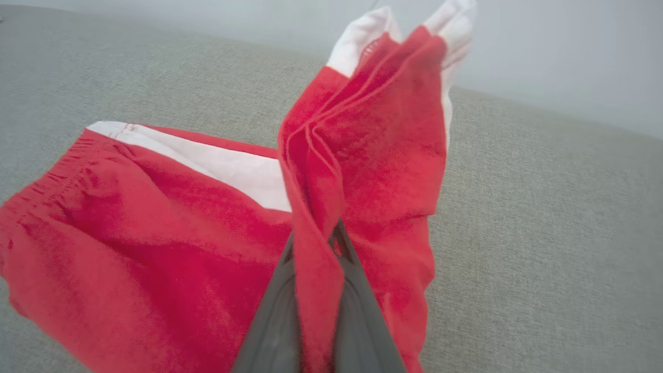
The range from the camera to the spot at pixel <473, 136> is 9.3in.
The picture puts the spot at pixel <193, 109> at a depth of 9.2in.
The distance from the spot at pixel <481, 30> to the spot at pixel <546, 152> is 8.4in.
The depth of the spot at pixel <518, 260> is 6.9in.
